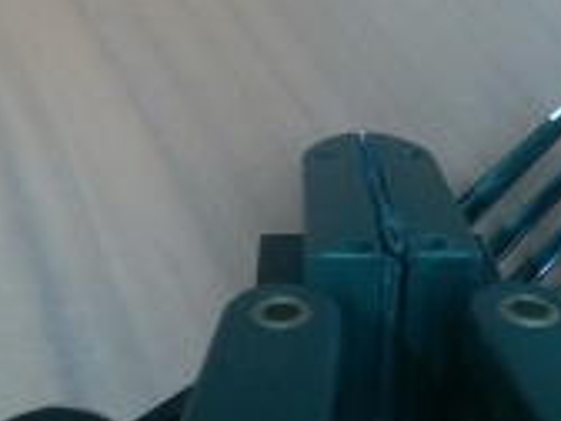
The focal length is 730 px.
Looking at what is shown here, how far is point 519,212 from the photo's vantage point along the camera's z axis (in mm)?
113

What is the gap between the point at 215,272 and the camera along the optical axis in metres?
0.114

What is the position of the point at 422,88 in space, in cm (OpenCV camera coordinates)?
(2.3, -2.0, 11.5)

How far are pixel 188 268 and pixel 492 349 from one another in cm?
5.9

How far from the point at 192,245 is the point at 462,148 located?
0.045 m

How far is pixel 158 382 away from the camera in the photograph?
113 millimetres

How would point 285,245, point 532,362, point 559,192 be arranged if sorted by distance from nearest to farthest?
1. point 532,362
2. point 285,245
3. point 559,192

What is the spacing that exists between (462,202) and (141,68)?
2.18 inches

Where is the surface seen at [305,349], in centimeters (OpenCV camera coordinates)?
(0.2, 1.2, 6.6)

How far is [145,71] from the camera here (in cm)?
11.7

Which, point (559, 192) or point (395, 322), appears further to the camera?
point (559, 192)

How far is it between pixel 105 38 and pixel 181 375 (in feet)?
0.180

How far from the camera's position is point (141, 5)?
0.118 meters

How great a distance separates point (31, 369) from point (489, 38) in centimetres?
8.9

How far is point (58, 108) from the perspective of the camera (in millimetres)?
117

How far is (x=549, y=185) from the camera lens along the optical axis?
0.113 metres

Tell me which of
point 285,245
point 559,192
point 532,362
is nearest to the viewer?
point 532,362

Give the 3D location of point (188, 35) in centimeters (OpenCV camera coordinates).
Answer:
(-1.5, -2.9, 11.7)

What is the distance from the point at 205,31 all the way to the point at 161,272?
0.129 ft

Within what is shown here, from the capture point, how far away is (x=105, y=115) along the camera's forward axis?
0.383 feet

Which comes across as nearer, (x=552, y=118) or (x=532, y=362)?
(x=532, y=362)

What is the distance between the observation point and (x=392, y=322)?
0.076 metres

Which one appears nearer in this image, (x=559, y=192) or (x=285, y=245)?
(x=285, y=245)
